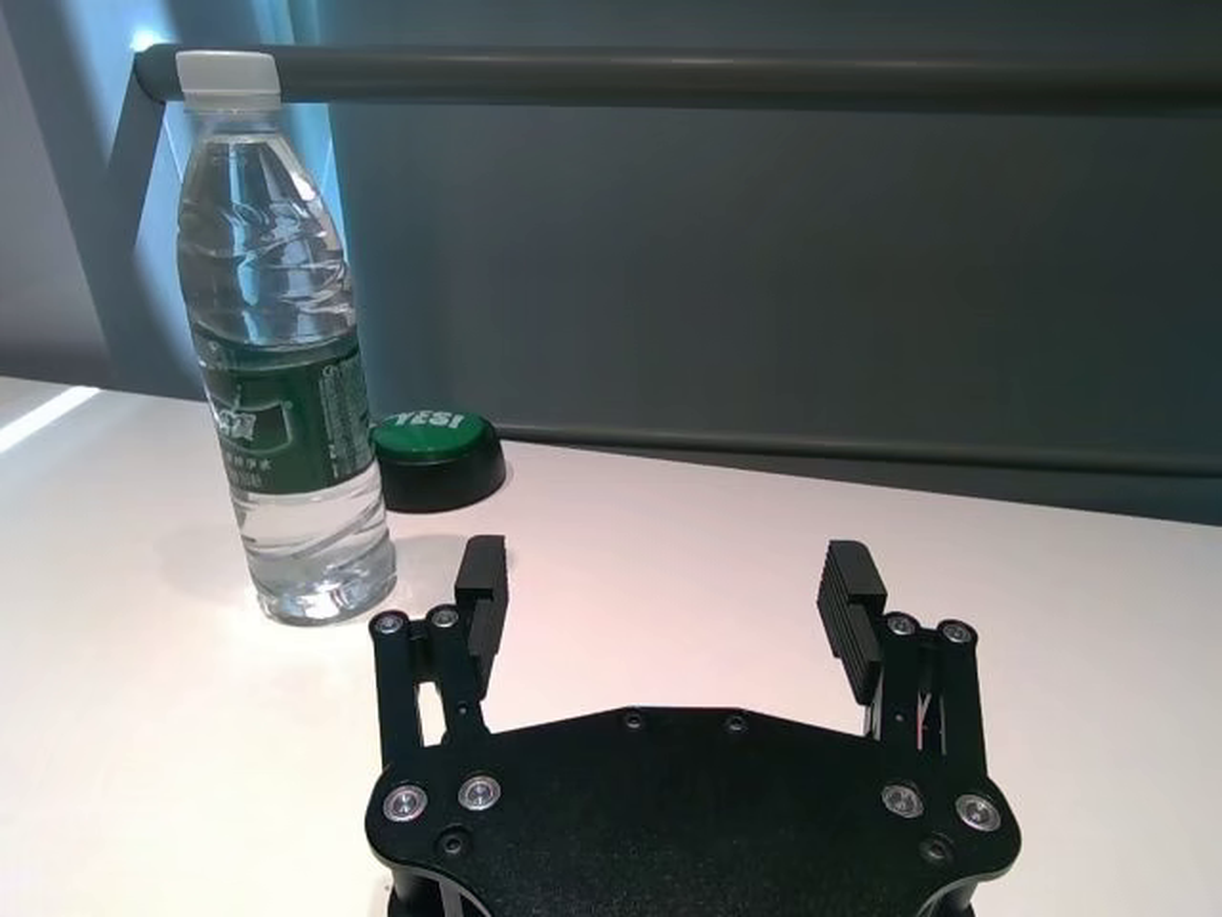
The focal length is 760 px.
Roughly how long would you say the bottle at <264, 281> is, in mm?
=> 215 millimetres
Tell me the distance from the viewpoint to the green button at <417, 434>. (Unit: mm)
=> 426 millimetres
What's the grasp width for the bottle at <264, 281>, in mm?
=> 56 millimetres
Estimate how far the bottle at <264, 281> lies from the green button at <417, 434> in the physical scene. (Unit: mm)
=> 174 millimetres
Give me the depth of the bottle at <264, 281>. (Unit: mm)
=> 258 millimetres
